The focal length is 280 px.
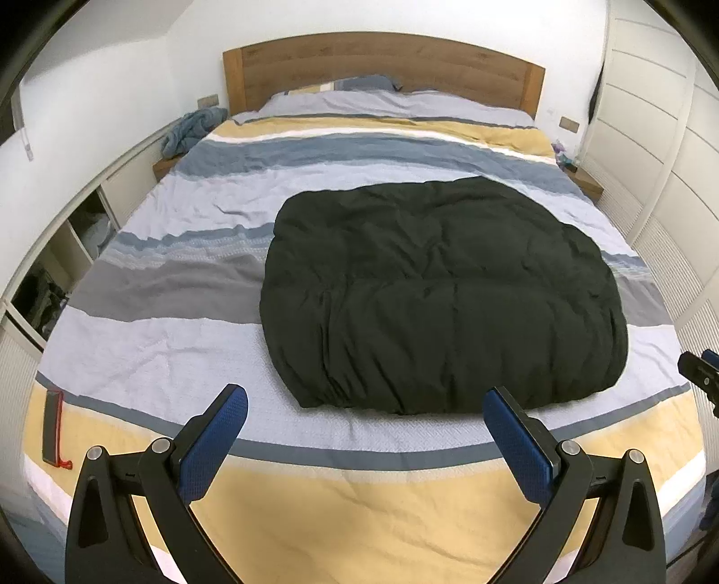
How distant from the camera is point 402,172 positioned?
2.365 ft

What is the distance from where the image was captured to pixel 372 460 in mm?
286

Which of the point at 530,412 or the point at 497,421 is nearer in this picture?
the point at 497,421

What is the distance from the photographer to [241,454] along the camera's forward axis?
11.05 inches

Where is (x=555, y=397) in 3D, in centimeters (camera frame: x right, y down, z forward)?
(23.8, 11.5, 27.4)

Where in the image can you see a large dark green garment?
[441,296]

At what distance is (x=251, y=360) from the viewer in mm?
361

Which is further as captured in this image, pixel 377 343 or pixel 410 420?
pixel 410 420

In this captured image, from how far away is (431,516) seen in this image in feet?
0.794

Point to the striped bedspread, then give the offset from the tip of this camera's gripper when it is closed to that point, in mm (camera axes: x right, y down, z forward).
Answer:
(188,351), offset (-272, 35, 232)

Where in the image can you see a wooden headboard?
(382,67)

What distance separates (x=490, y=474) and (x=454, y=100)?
57.92 inches

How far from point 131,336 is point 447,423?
535mm

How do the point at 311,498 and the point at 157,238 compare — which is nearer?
the point at 311,498

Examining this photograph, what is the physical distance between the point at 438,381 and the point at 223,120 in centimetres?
179.4

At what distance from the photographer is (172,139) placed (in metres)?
1.091

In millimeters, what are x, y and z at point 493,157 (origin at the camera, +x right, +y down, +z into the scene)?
(502, -581, 886)

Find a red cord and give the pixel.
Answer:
(66, 465)

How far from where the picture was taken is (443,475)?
273 millimetres

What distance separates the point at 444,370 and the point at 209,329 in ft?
1.147

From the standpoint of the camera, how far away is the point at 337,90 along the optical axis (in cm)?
111.3
